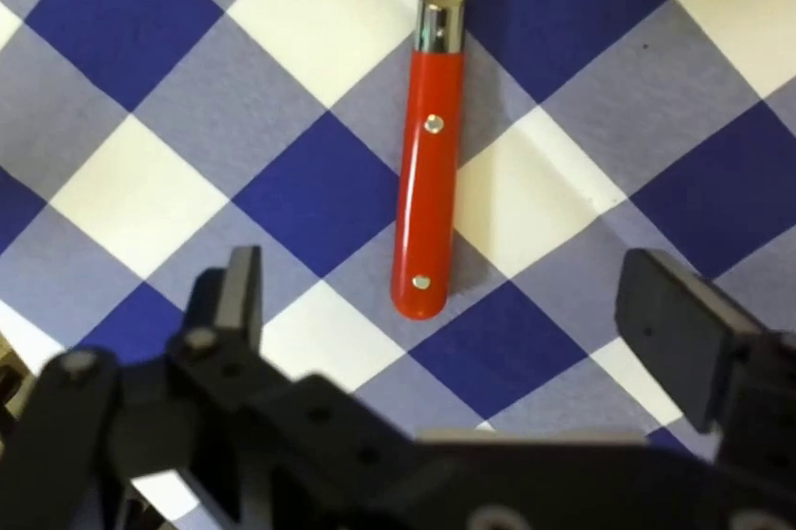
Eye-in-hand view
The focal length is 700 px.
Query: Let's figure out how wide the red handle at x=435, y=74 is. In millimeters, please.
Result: 16 millimetres
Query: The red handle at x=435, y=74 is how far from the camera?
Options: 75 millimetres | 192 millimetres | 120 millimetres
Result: 192 millimetres
